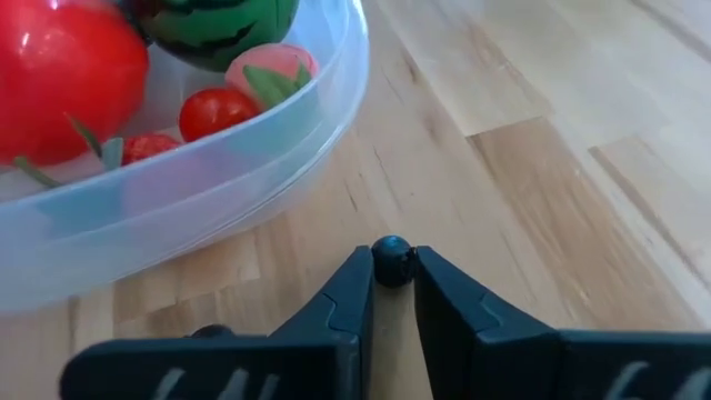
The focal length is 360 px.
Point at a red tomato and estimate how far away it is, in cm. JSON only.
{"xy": [218, 107], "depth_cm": 11.1}
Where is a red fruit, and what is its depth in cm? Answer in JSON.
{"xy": [147, 145], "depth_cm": 9.5}
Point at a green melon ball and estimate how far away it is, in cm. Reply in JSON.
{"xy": [206, 31], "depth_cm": 11.5}
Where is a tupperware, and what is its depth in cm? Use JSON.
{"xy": [94, 229], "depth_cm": 7.1}
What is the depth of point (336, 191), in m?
0.131
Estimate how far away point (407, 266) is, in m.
0.109
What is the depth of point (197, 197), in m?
0.077
